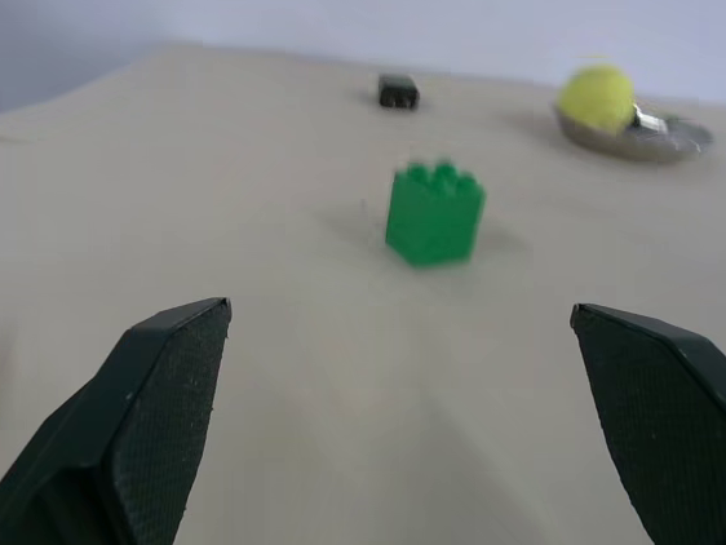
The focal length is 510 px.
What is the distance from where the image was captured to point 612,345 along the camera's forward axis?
8.6 centimetres

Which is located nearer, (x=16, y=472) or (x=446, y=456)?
(x=16, y=472)

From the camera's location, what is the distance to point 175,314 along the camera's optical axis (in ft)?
0.277

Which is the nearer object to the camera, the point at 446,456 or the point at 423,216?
the point at 446,456

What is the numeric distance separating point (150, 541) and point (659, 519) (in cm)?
7.1

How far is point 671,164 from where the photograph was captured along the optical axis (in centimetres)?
40.0

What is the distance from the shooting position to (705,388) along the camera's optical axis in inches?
2.57

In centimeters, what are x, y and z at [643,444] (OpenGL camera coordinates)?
(4.3, -2.7, -7.7)

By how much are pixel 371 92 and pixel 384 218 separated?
0.957 feet

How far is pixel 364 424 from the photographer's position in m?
0.143

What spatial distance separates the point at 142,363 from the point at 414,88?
45.9 centimetres

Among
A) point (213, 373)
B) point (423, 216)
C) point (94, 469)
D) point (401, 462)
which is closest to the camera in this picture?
point (94, 469)

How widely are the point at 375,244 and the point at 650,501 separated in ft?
0.580

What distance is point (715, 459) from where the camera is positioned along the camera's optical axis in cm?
6.3

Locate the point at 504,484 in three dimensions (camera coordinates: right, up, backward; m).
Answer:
(0.036, -0.054, -0.127)

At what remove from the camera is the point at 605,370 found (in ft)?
0.290

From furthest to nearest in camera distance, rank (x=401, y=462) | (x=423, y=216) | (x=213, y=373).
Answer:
(x=423, y=216), (x=401, y=462), (x=213, y=373)

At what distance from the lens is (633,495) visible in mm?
78

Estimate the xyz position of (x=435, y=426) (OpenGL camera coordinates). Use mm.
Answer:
(21, -45, -146)

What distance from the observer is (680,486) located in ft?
0.224

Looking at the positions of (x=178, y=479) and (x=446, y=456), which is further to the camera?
(x=446, y=456)

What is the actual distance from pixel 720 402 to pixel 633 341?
0.018 meters
